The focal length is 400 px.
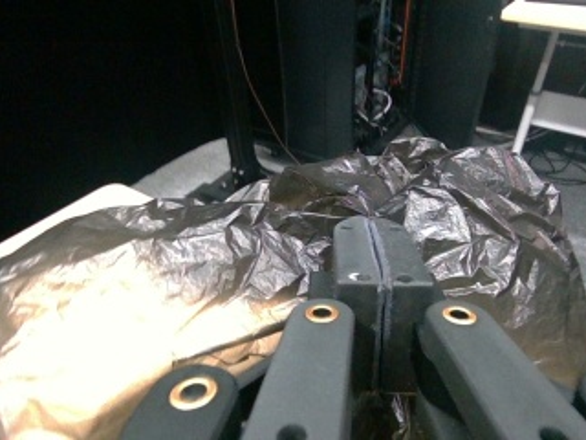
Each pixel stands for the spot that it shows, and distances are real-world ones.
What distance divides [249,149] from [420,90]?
86.5 centimetres

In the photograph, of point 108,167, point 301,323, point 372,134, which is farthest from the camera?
point 372,134

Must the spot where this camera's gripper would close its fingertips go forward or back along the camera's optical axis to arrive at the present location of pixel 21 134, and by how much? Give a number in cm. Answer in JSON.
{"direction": "forward", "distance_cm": 95.9}

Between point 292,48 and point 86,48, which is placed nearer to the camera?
point 86,48

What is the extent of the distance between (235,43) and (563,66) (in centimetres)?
132.6

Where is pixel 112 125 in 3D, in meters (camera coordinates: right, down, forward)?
(-0.544, -0.287, 1.255)

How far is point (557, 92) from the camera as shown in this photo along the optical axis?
161.3 cm

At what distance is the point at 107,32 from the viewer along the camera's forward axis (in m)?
1.153

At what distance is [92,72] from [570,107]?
168.8 centimetres

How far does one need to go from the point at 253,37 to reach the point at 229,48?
0.301ft

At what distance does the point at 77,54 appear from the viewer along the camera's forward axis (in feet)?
3.657

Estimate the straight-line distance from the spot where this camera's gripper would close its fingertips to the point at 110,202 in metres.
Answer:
0.586

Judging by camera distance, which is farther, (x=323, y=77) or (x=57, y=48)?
(x=323, y=77)

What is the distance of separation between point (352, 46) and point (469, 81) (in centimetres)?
49.9

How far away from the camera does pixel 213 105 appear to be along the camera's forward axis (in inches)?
60.66

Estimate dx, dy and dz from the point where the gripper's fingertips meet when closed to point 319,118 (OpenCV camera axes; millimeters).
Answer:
(86, -400, 1426)

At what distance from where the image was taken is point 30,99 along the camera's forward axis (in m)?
1.064

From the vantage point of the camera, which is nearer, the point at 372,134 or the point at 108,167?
the point at 108,167

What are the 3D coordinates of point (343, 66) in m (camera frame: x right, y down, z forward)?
(0.178, -0.536, 1.383)

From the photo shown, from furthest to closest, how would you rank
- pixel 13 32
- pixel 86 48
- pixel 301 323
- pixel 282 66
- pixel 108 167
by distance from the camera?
pixel 282 66
pixel 108 167
pixel 86 48
pixel 13 32
pixel 301 323

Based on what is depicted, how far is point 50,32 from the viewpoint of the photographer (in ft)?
3.442

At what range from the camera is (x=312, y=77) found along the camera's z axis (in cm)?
143.4

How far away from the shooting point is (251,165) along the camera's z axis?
166.4 centimetres

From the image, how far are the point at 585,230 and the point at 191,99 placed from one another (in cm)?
156.2

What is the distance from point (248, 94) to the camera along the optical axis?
1.535m

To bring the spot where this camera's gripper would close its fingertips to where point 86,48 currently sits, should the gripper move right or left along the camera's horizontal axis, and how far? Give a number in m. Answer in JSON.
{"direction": "left", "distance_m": 0.577}

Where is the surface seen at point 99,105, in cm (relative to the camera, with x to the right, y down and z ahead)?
(-55.8, -33.3, 120.2)
